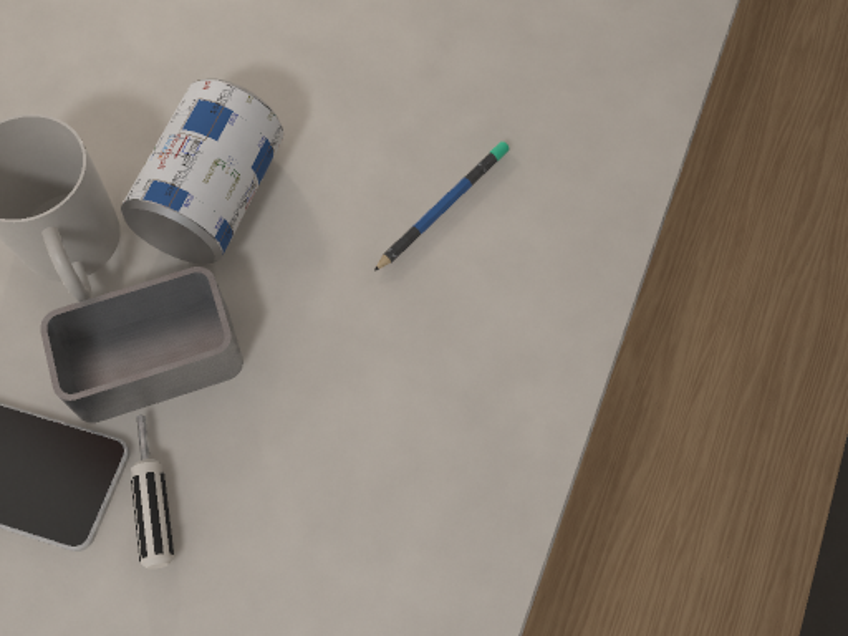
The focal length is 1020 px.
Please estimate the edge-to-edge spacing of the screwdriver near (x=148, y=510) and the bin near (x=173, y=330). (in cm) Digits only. 0.9
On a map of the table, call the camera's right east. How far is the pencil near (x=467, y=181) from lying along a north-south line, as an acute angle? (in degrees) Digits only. 43
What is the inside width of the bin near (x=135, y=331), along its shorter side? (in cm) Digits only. 5.7
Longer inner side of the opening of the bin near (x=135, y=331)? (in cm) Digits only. 10.6
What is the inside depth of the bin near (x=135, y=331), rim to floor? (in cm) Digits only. 4.2
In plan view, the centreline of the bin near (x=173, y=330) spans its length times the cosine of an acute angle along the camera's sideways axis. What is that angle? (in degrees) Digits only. 19
